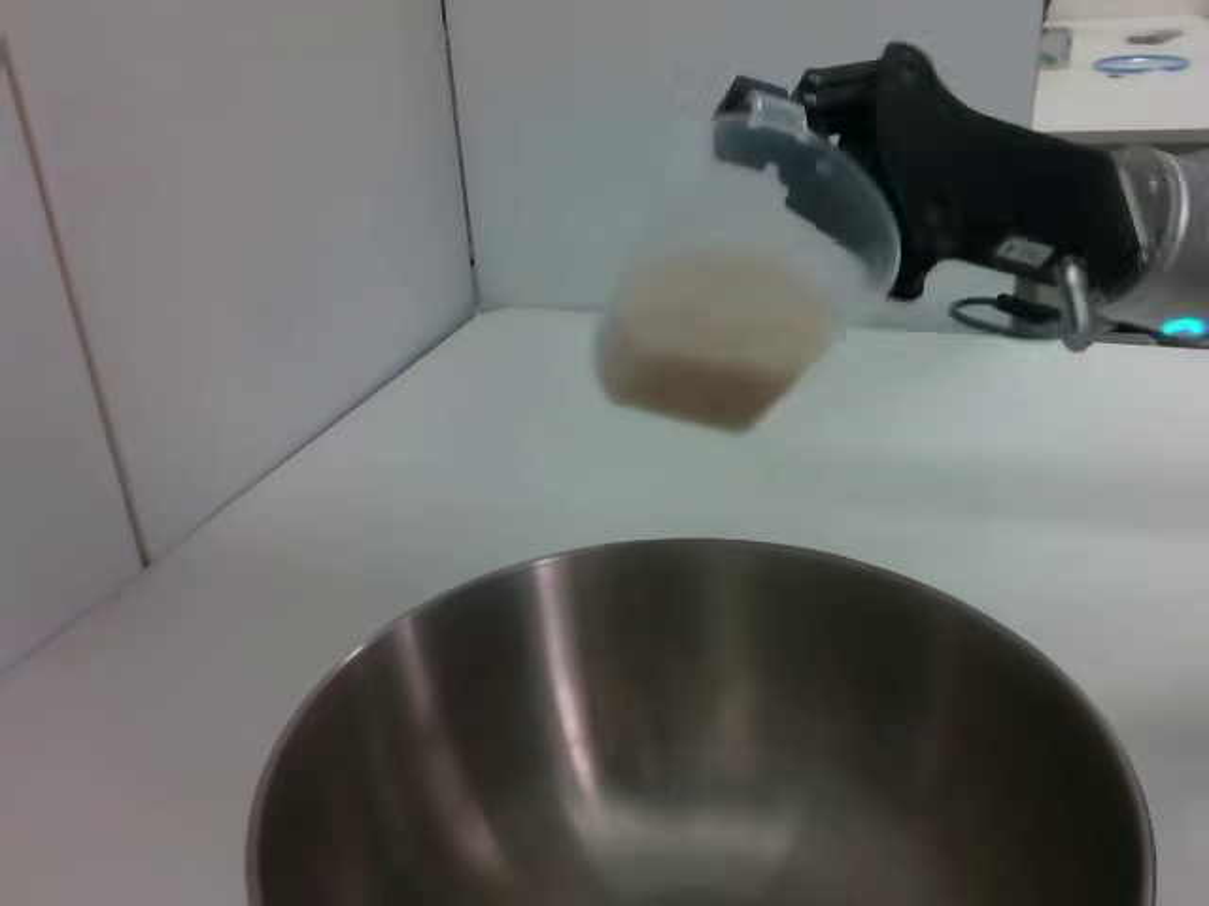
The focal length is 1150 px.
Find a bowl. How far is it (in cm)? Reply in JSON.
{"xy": [645, 721], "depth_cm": 40.4}
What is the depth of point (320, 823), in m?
0.317
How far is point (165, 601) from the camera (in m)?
0.555
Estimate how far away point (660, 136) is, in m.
0.815
